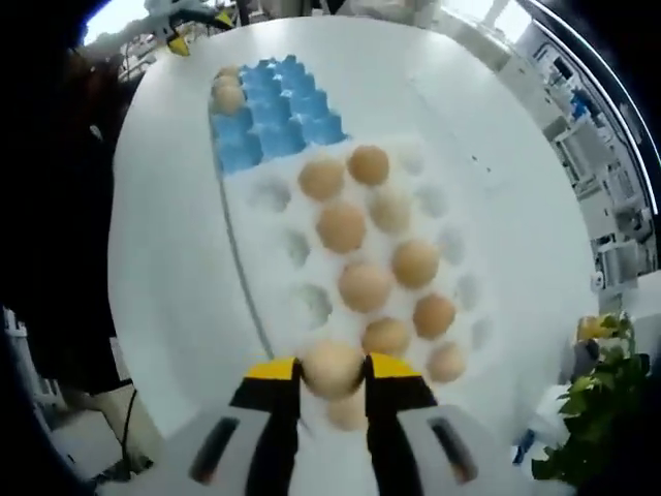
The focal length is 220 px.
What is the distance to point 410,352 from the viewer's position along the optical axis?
16.9 centimetres

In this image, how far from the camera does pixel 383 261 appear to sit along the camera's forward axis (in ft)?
0.604

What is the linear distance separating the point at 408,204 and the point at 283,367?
0.540ft

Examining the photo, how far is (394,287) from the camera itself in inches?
7.02

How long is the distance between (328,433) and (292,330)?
0.428ft

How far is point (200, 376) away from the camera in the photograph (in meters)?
0.171

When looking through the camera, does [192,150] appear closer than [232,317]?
No

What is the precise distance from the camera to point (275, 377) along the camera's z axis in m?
0.081

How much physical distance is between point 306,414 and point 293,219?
193mm

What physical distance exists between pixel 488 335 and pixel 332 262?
227 millimetres

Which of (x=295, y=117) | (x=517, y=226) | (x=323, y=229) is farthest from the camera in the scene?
(x=517, y=226)

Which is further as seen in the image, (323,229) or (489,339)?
(489,339)

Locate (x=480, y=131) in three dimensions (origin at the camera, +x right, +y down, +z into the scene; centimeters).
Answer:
(28.4, -23.8, 29.6)

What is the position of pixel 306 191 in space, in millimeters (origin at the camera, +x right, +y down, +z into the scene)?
(-24, -57, 189)

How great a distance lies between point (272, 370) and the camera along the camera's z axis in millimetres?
87

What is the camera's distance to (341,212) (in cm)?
17.8

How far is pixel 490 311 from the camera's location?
22.1 centimetres

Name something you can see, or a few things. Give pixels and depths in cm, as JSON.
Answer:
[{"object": "white tray", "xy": [271, 258], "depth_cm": 17.7}, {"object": "tan egg", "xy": [332, 367], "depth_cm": 9.3}, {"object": "blue egg tray", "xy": [271, 114], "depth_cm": 21.4}]
